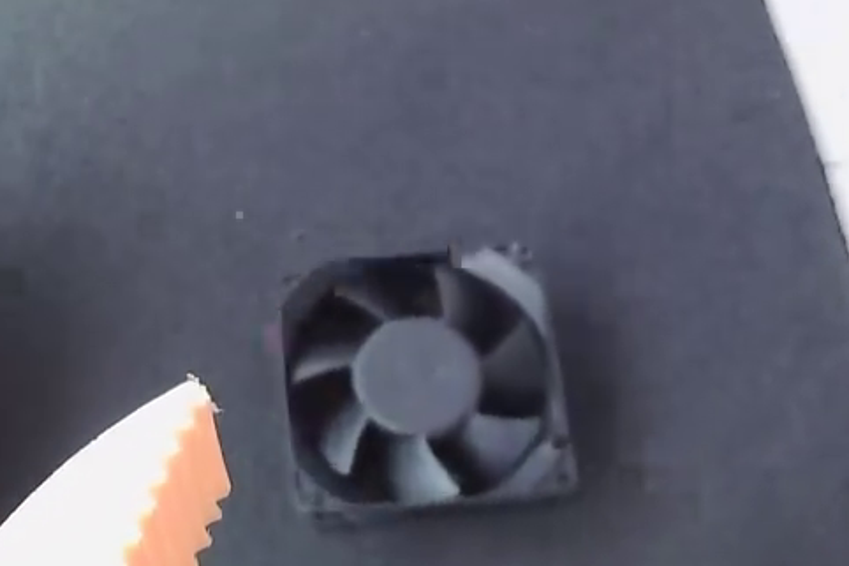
Q: Before I do anything, I need to know how wide the fan @ (425, 381) is.
A: I'd estimate 9.1 centimeters.
Q: Depth reading at the fan @ (425, 381)?
A: Roughly 31.7 centimeters from the viewpoint.
